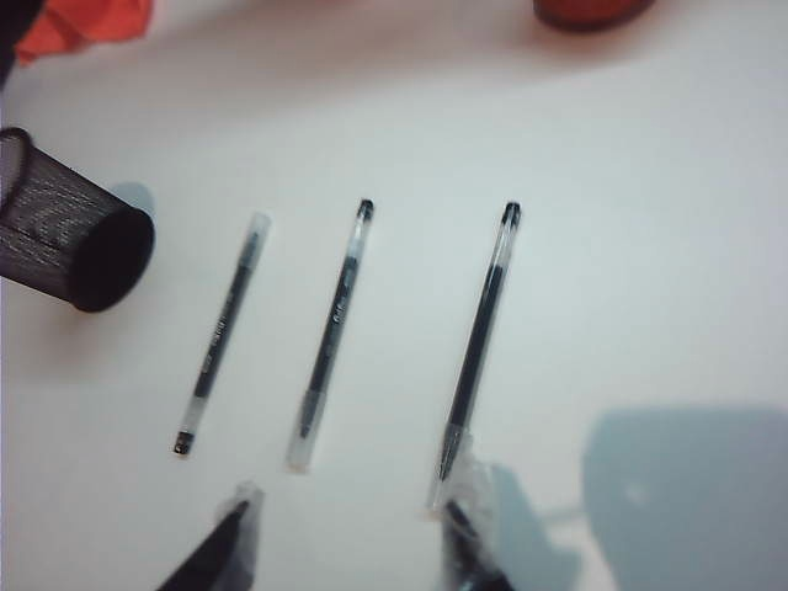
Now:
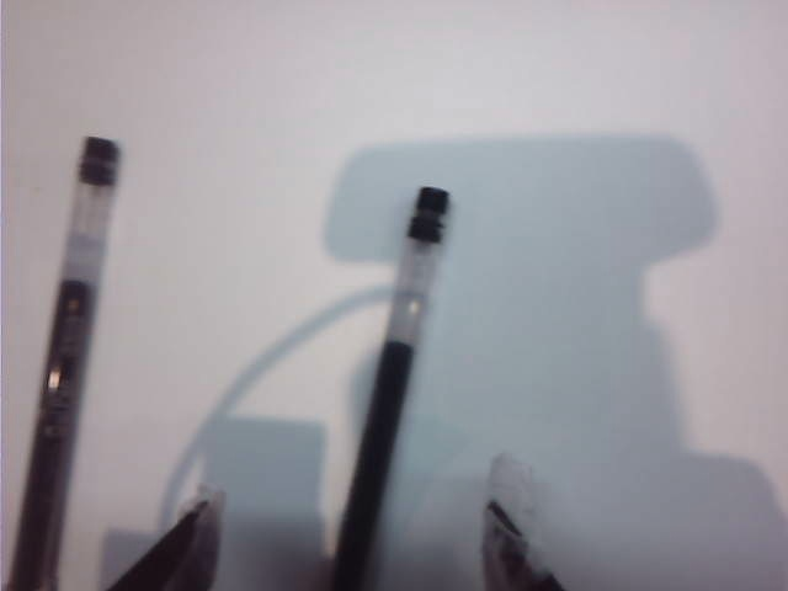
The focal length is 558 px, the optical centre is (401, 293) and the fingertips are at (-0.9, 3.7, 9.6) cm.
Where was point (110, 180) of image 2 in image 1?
[369, 217]
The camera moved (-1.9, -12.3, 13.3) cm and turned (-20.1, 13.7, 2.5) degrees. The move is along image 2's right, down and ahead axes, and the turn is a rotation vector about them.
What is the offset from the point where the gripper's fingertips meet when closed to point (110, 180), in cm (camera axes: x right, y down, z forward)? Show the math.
In image 1: (369, 217)
Lens distortion: small
Corrected for the turn = (369, 217) rotated by (20.1, -13.7, -2.5) degrees = (207, -7)
Parallax in y = -7 - 180 = -187 px
Pixels from centre = -7 - 293 = -300 px
Depth = (focal length · move down - pixels from centre · move ahead) / parallax = (558 · (-12.3) - (-300) · 13.3) / (-187) = (-6863.4 - (-3990)) / (-187) = -2873.4 / (-187) = 15.4 cm
Right of the camera = (x - centre x) · depth / focal length = (110 - 401) · 15.4 / 558 = -8.0 cm
Down from the camera = (y - centre y) · depth / focal length = (180 - 293) · 15.4 / 558 = -3.1 cm
Offset = (right, down, depth) - fingertips = (-8.0, -3.1, 15.4) - (-0.9, 3.7, 9.6) = (-7.1, -6.8, 5.8) cm
If I closed now, would that point be between the fingertips? no
